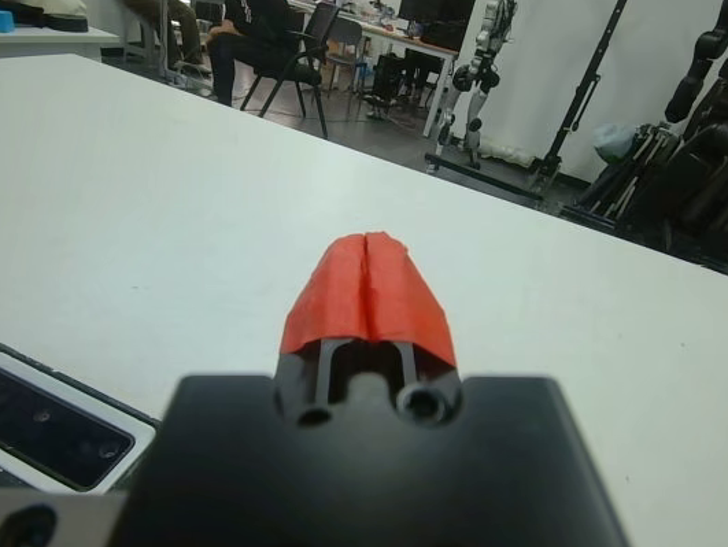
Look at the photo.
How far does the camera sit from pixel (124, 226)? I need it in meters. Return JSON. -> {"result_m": 0.355}
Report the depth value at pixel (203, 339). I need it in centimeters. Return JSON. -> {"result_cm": 26.6}
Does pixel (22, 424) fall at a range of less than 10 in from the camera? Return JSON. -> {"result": true}
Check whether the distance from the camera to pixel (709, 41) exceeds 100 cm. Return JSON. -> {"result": true}
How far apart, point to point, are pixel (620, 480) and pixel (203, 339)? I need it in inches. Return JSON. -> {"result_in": 10.7}
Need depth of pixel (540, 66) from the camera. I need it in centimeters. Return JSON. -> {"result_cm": 301.9}
